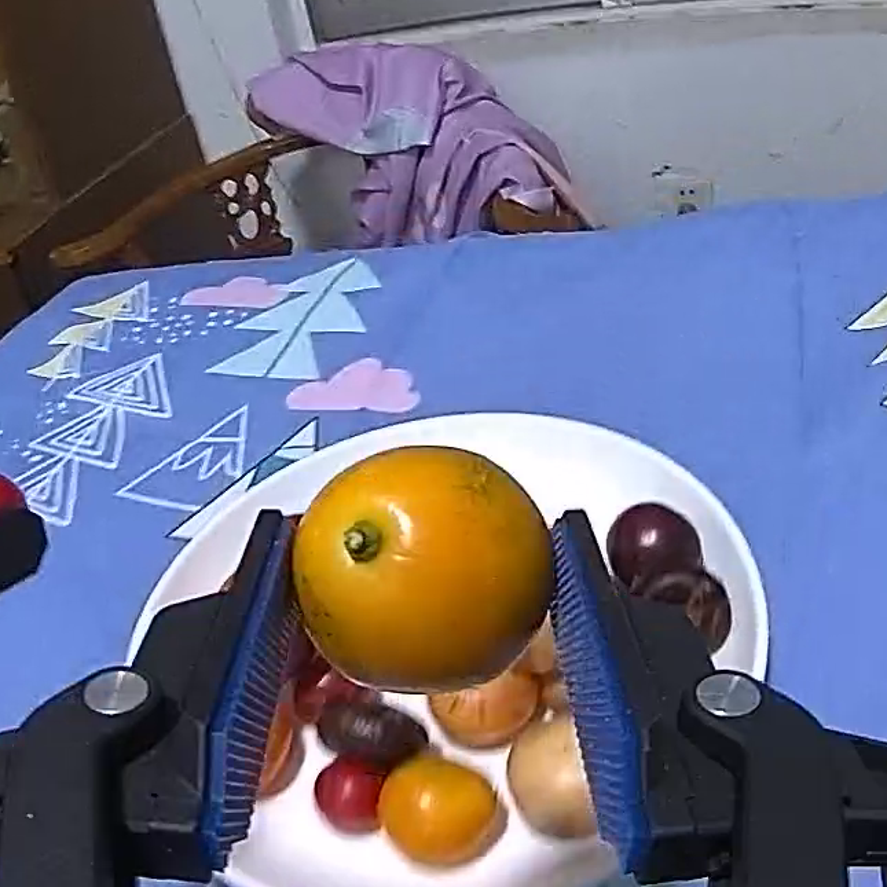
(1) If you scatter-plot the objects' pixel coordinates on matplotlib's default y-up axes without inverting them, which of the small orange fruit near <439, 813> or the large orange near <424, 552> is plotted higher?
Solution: the small orange fruit
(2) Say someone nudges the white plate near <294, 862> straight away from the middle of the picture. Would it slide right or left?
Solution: left
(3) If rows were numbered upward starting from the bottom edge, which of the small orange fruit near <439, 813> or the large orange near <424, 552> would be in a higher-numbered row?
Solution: the large orange
